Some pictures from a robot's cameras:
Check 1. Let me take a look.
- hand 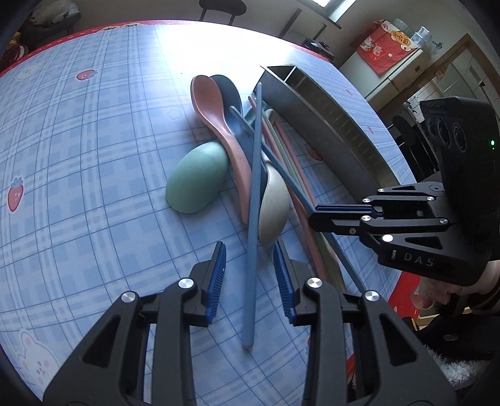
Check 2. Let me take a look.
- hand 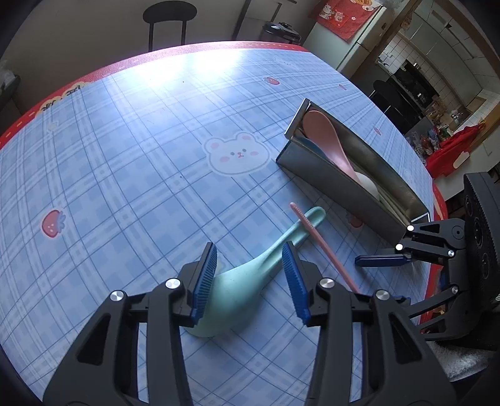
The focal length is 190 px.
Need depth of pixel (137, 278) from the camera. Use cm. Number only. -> 10.8
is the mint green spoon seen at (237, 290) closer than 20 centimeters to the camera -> Yes.
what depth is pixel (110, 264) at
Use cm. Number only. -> 10.4
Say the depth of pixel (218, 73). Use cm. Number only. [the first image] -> 21.3
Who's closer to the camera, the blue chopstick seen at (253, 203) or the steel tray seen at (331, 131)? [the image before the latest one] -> blue chopstick
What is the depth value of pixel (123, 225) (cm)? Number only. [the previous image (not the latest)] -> 10.6
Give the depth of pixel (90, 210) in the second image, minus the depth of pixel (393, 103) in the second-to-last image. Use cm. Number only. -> -145.9
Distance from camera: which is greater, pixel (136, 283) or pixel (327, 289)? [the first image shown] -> pixel (136, 283)
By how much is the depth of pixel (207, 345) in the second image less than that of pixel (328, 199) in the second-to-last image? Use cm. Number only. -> 9.7
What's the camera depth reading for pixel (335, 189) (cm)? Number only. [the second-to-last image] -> 21.4
